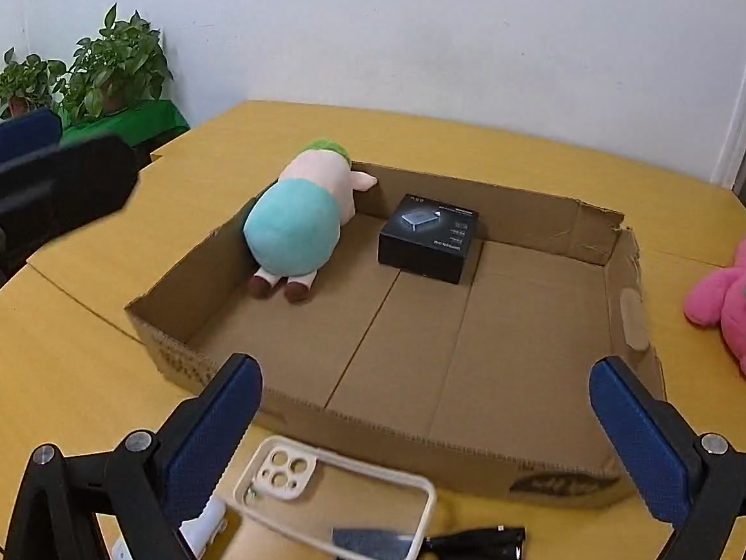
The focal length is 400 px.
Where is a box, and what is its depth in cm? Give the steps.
Pixel: (432, 235)
Endpoints: (382, 228), (471, 248)
Span in pixels = sqrt((471 - 382)^2 + (248 - 228)^2) = 91 px
Physical span: about 10.1 cm
Distance from the camera = focal length * physical span / span in pixels = 400 * 10.1 / 91 = 44.4 cm
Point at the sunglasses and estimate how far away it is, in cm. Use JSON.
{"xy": [463, 558], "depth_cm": 21.0}
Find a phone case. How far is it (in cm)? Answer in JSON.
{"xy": [333, 500], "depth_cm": 24.5}
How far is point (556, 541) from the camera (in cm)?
22.3
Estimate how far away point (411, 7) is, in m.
0.77
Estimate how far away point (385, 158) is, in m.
0.71
